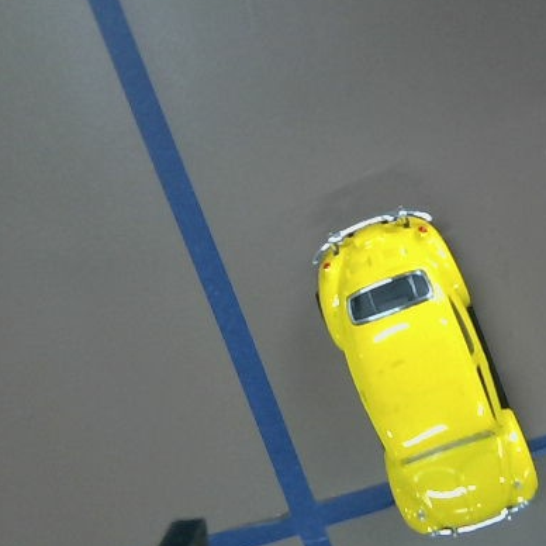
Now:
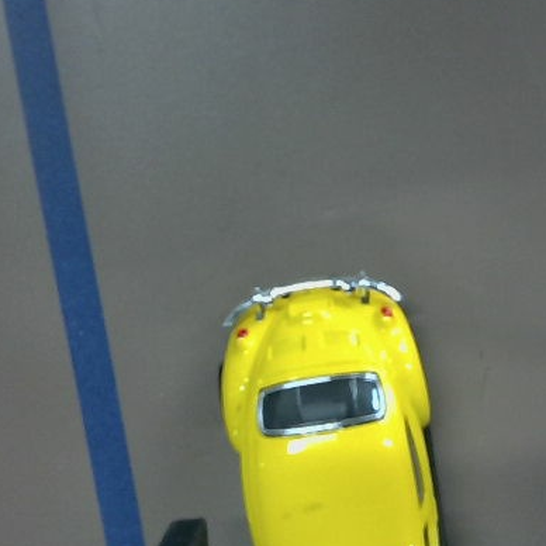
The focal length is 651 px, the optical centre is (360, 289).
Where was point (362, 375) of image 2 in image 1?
[413, 272]
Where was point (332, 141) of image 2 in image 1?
[361, 118]
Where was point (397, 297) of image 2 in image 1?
[429, 218]
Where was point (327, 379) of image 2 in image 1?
[390, 280]
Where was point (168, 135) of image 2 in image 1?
[246, 141]
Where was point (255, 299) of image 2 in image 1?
[330, 240]
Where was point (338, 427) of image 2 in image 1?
[403, 308]
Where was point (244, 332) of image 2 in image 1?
[327, 265]
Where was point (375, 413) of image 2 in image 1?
[426, 294]
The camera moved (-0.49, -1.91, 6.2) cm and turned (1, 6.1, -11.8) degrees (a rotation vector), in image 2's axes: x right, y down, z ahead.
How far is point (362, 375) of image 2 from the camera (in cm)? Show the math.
Match in image 1: (413, 272)
Lens distortion: small
Corrected for the turn = (413, 272) rotated by (-1, -6.1, 11.8) degrees = (345, 287)
Shift in y = 287 - 375 = -88 px
Pixels from centre = 287 - 289 = -2 px
Depth = (focal length * move down - pixels from centre * move ahead) / shift = (651 * (-1.91) - (-2) * 6.2) / (-88) = (-1243.41 - (-12.4)) / (-88) = -1231.01 / (-88) = 14.0 cm
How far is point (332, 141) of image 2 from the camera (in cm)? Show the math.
Match in image 1: (361, 118)
Lens distortion: small
Corrected for the turn = (361, 118) rotated by (-1, -6.1, 11.8) degrees = (326, 126)
Shift in y = 126 - 141 = -15 px
Pixels from centre = 126 - 289 = -163 px
Depth = (focal length * move down - pixels from centre * move ahead) / shift = (651 * (-1.91) - (-163) * 6.2) / (-15) = (-1243.41 - (-1010.6)) / (-15) = -232.81 / (-15) = 15.5 cm
